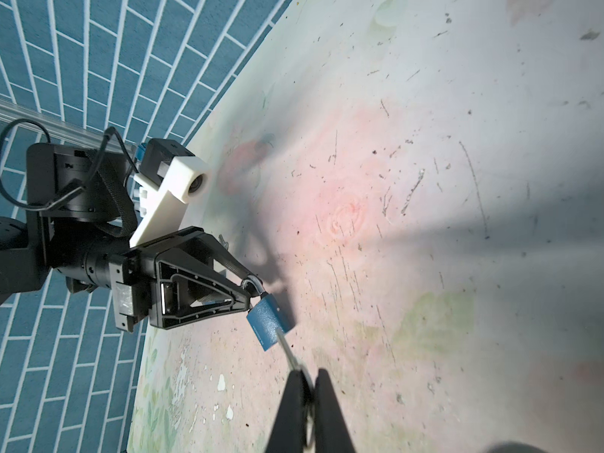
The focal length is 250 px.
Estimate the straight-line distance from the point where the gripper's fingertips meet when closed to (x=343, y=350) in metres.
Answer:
0.090

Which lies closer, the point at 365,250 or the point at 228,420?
the point at 365,250

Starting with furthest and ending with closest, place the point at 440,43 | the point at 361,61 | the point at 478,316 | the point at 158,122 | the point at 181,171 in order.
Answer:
the point at 158,122 → the point at 361,61 → the point at 181,171 → the point at 440,43 → the point at 478,316

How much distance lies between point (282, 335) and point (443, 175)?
16.6cm

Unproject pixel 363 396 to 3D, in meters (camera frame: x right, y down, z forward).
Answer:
(0.039, 0.100, 0.155)

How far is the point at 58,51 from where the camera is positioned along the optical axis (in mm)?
469

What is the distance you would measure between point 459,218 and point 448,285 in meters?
0.034

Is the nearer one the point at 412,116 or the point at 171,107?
the point at 412,116

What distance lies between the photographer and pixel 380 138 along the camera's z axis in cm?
18.7

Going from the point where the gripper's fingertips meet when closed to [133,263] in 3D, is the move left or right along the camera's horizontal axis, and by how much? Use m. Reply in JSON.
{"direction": "left", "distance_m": 0.126}

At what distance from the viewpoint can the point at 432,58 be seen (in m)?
0.168

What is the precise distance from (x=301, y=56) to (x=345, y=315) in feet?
0.902

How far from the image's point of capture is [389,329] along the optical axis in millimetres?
152

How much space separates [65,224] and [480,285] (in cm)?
31.5

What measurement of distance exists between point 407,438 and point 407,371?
0.103 ft

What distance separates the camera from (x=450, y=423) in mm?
118

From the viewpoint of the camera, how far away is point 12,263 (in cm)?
19.3

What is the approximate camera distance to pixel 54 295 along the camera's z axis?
60.4 cm

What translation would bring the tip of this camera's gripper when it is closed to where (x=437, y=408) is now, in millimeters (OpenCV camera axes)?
(67, 31, 31)

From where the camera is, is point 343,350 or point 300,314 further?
point 300,314

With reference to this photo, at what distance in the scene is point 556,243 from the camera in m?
0.104

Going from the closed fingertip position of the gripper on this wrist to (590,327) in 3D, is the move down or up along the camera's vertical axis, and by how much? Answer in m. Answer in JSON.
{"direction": "up", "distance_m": 0.019}

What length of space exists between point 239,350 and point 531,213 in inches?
10.88

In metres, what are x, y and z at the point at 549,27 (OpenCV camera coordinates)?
(0.117, -0.088, 0.123)

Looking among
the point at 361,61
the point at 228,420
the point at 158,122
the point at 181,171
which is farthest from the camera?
the point at 158,122

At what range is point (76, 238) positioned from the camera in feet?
0.738

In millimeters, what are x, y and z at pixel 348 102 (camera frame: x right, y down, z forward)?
(41, -99, 223)
